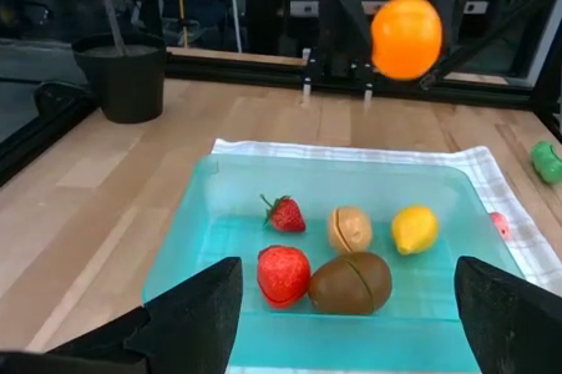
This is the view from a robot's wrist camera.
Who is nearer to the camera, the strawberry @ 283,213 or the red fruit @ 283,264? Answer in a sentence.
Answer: Between the strawberry @ 283,213 and the red fruit @ 283,264, the one that comes first in depth is the red fruit.
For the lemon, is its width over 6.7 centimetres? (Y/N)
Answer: N
